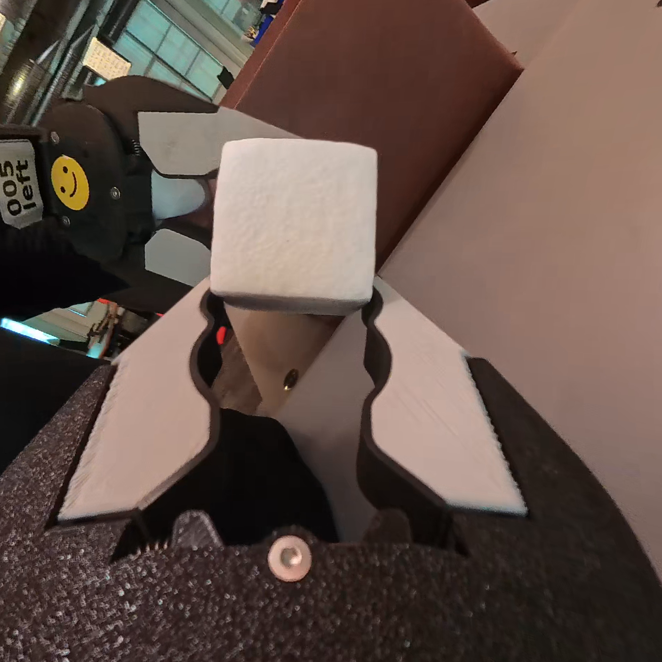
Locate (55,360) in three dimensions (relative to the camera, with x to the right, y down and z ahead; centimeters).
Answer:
(-22.8, 2.4, 29.0)

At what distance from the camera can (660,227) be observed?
0.871 ft

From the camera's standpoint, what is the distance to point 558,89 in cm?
38.4

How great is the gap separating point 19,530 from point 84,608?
20mm

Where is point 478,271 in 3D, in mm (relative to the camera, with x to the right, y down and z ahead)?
(130, -56, 357)

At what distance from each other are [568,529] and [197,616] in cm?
5.6

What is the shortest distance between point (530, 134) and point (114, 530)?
0.46 meters

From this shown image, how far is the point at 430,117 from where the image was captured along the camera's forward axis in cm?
44.3

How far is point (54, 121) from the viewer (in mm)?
164

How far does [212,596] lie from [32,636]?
21mm

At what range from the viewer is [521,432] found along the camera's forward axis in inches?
3.16

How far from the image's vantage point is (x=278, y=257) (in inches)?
4.29

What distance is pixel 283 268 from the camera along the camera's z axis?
109 millimetres

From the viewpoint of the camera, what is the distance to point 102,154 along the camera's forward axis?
0.533ft

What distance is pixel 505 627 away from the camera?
0.05 meters

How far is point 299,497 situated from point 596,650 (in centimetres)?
32.4

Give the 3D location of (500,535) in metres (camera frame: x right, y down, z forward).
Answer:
(0.025, 0.031, 0.063)
